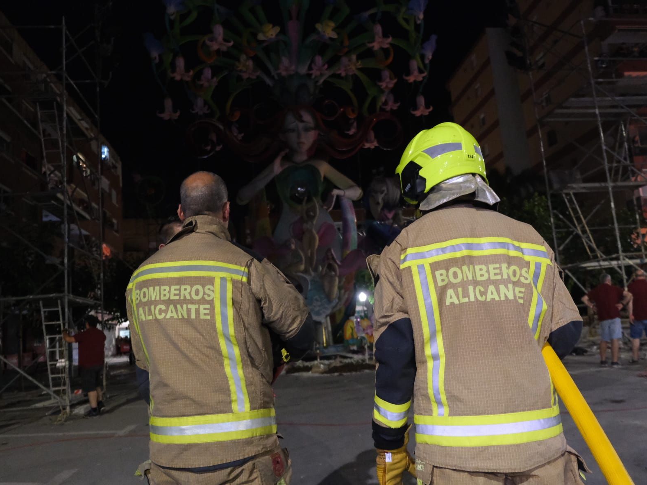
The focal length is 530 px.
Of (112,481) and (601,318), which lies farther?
(601,318)

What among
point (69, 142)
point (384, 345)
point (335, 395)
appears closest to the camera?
point (384, 345)

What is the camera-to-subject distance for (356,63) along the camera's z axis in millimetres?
16324

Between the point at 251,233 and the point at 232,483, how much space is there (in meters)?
15.8

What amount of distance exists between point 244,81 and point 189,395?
624 inches

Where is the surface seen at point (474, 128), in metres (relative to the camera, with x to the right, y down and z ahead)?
(12.55, -9.43, 43.59)

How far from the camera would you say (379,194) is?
16.9m

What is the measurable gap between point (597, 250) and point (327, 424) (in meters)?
9.18

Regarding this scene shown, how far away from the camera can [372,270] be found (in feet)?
7.25

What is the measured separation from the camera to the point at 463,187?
2023mm

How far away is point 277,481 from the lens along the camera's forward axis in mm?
2181

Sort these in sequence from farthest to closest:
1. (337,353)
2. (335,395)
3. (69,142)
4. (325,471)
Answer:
(337,353)
(69,142)
(335,395)
(325,471)

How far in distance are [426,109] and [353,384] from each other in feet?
32.6

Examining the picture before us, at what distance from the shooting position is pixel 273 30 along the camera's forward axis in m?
15.3

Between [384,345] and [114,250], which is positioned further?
[114,250]

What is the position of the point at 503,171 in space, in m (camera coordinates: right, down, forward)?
(13.06, -5.18, 38.01)

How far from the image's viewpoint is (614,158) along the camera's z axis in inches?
529

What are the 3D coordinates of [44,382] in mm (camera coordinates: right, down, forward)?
(-9265, 4643, 17773)

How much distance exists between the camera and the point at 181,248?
2328 mm

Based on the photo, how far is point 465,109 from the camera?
148 feet

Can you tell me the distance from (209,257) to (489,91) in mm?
41806

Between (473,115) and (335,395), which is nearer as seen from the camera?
(335,395)

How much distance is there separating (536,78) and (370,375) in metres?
31.3
